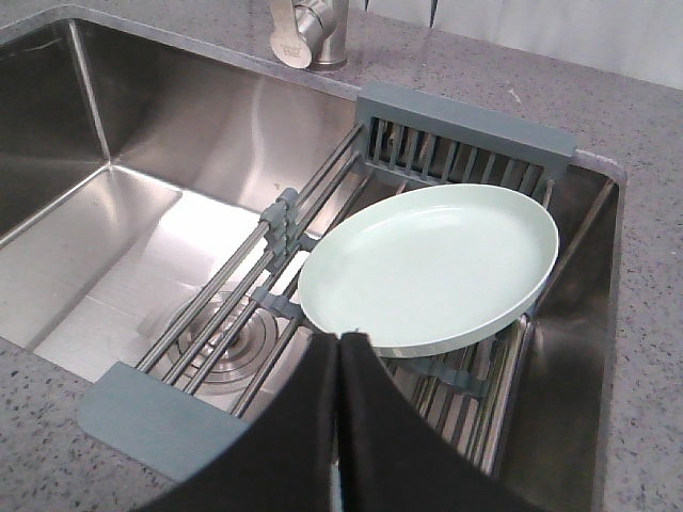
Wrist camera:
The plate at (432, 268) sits thirty-nine centimetres from the camera.
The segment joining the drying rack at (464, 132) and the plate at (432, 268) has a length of fourteen centimetres.
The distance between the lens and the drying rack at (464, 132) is forty-six centimetres.
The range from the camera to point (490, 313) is thirty-three centimetres.
